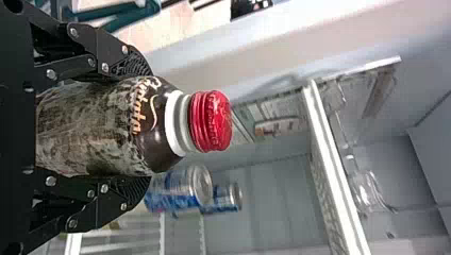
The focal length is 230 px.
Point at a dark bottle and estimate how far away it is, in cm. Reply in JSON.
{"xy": [122, 128], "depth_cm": 12.8}
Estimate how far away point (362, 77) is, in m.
0.266
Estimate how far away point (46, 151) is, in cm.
14.5
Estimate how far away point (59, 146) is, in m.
0.142
